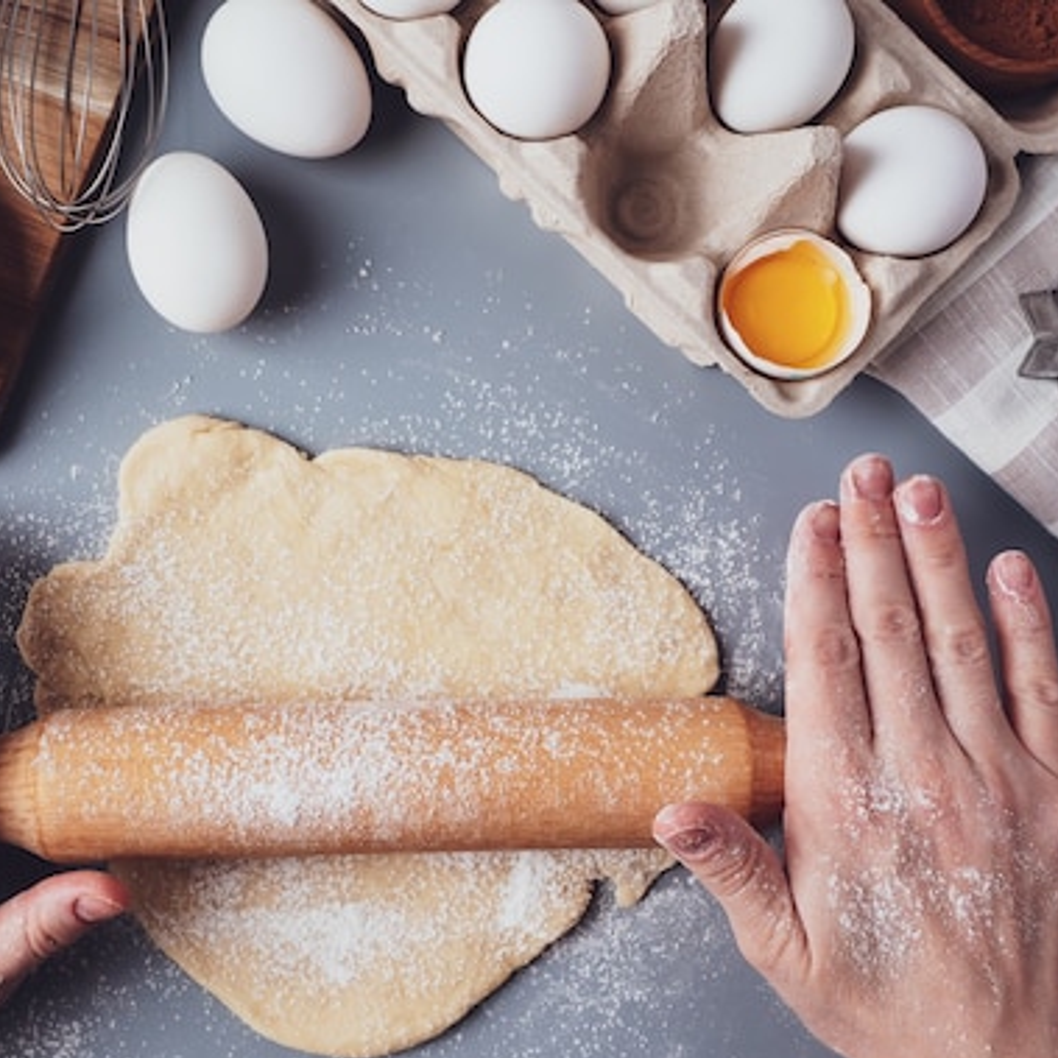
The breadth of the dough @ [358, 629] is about 211 mm.
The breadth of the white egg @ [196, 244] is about 43 mm.
